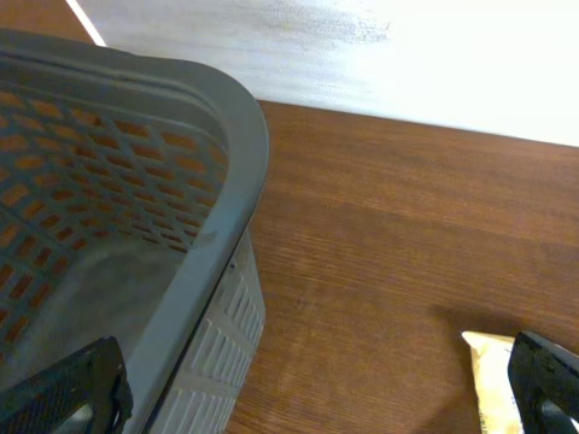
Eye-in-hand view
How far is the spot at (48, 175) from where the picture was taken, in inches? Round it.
Roughly 15 in
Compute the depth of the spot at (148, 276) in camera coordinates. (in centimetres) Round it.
Roughly 43 cm
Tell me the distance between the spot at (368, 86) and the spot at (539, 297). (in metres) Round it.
Roughly 0.33 m
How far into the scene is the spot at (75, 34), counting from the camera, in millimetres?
Roughly 575 mm
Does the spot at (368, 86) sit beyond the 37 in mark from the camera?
No
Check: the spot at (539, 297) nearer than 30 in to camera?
Yes
